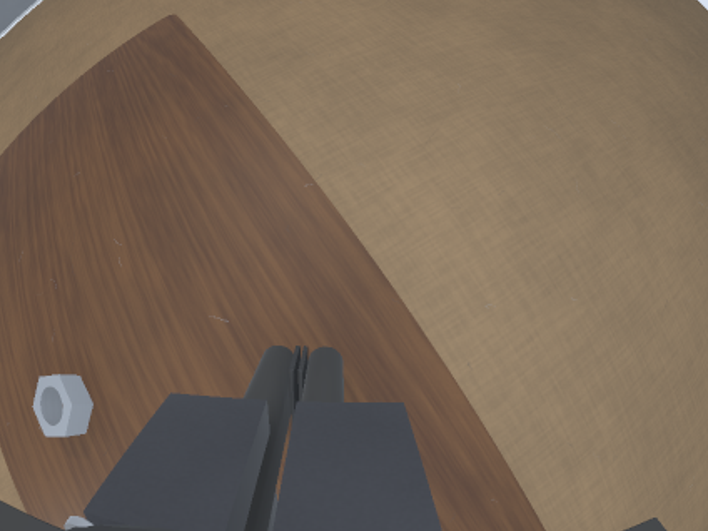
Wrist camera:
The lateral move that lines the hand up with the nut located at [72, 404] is 0.094m to the left.
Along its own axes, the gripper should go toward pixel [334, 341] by 0.010m to the right and 0.007m up.
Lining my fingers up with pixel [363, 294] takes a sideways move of 0.020m to the right.
